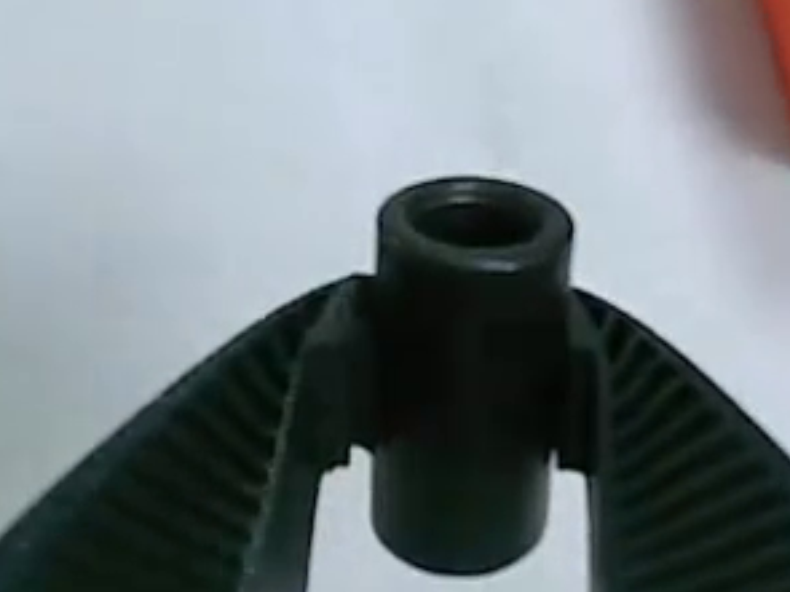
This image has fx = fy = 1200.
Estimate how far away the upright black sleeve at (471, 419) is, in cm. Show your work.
True span ≈ 4.6 cm
Endpoints: (468, 574), (476, 181)
Span in pixels = √((476 - 468)² + (574 - 181)²) = 393 px
Depth = focal length × true span / span in pixels = 1200 × 4.6 / 393 = 14.0 cm
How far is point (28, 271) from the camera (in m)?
0.258
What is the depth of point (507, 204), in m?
0.146
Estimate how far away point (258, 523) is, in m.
0.097
